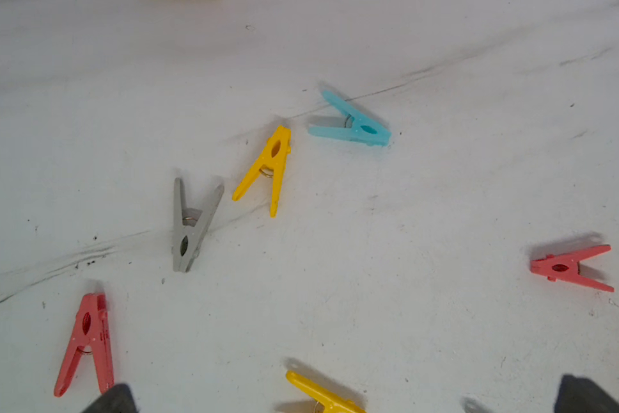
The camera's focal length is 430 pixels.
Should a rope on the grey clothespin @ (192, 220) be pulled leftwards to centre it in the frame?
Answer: no
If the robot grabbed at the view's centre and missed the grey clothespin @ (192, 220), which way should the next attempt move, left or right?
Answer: left
